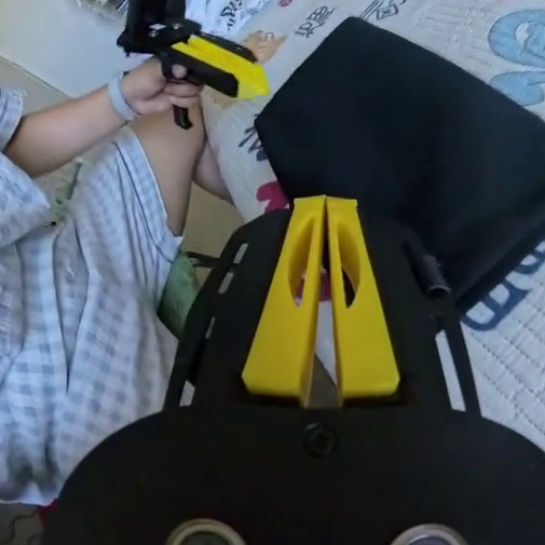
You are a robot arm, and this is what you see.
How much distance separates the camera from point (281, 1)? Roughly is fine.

Around 400mm

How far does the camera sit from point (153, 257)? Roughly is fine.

Around 396mm

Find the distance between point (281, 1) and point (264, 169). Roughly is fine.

Around 381mm

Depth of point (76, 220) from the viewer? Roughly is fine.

Around 331mm

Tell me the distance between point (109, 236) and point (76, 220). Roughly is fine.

Around 47mm

